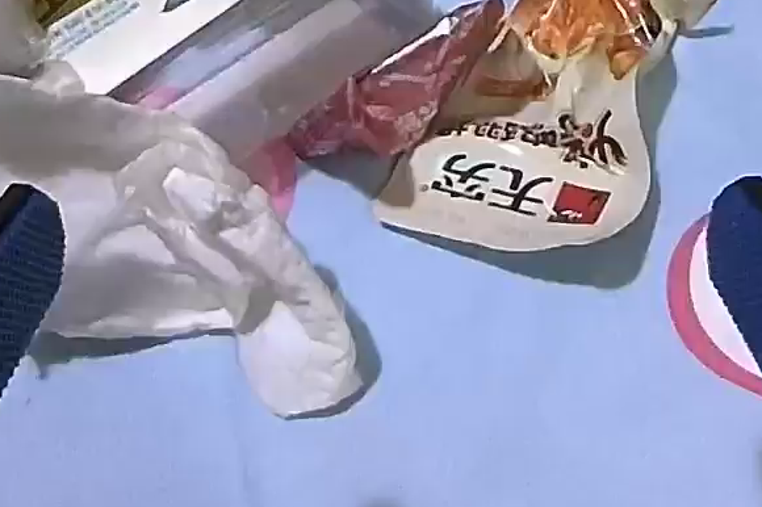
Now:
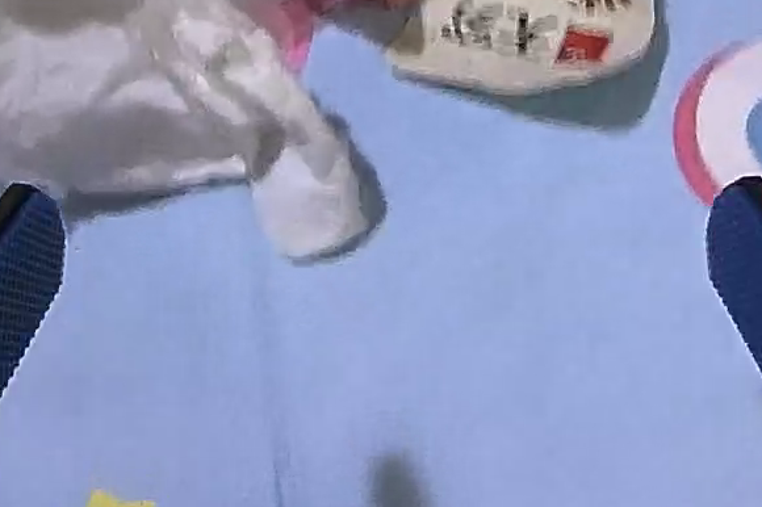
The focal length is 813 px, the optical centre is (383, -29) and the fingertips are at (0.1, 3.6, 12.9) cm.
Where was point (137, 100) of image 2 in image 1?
[122, 252]
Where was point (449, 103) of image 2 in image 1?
[442, 258]
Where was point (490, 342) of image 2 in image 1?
[491, 498]
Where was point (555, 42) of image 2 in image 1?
[549, 201]
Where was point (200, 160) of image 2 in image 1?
[186, 311]
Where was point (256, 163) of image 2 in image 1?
[245, 317]
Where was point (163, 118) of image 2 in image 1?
[149, 271]
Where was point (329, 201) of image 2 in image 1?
[324, 361]
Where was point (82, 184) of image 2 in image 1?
[61, 329]
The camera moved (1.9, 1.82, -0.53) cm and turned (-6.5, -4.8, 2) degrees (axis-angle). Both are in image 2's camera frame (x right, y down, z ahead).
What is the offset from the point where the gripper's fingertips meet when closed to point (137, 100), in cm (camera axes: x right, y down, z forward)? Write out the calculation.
Same point in image 1: (122, 252)
Lens distortion: too large to triangulate
Depth by eye ≈ 22.0 cm
Right of the camera ≈ -7.0 cm
Down from the camera ≈ 3.6 cm
From the fingertips = (right, down, depth) − fingertips = (-7.0, 3.6, 22.0) − (0.1, 3.6, 12.9) = (-7.1, 0.0, 9.1) cm
Between the fingers? no
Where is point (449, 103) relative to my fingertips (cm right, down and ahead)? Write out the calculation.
Same point in image 1: (442, 258)
Lens distortion: small
With the camera's turn undone = (442, 258) rotated by (6.5, 4.8, -2) degrees = (516, 157)
Shift in x = 516 − 449 = 67 px
Pixels from centre = 516 − 383 = 133 px
Depth = (focal length × move right − pixels from centre × move ahead) / shift = (813 × 1.9 − 133 × (-0.53)) / 67 = (1544.7 − (-70.49)) / 67 = 1615.19 / 67 = 24.1 cm
Right of the camera = (x − centre x) × depth / focal length = (449 − 383) × 24.1 / 813 = 2.0 cm
Down from the camera = (y − centre y) × depth / focal length = (103 − (-29)) × 24.1 / 813 = 3.9 cm
From the fingertips = (right, down, depth) − fingertips = (2.0, 3.9, 24.1) − (0.1, 3.6, 12.9) = (1.9, 0.3, 11.2) cm
Between the fingers? no
